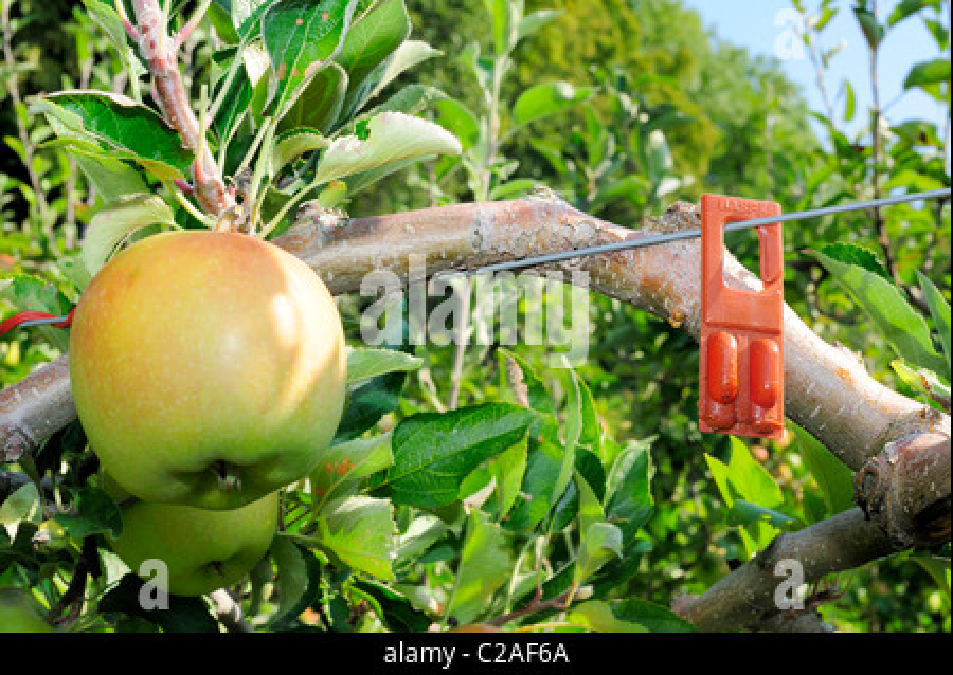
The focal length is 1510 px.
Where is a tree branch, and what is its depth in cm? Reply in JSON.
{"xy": [767, 578], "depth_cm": 54.9}
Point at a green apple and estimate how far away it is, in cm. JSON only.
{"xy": [206, 369], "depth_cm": 42.1}
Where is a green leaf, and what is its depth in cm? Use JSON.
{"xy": [119, 130], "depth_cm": 47.2}
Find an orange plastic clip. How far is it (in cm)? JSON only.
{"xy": [742, 326], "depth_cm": 46.6}
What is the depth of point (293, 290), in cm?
43.9
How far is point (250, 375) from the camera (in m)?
0.42
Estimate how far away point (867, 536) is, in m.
0.50
